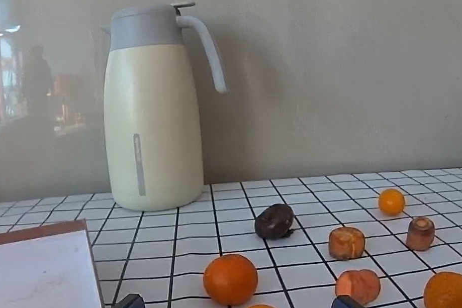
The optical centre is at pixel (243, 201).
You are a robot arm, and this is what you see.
Could you estimate the x, y, z coordinates of the cream thermos jug relative to the camera? I'd like them in millimetres, and the axes are x forward, y right, z up. (456, -106, 81)
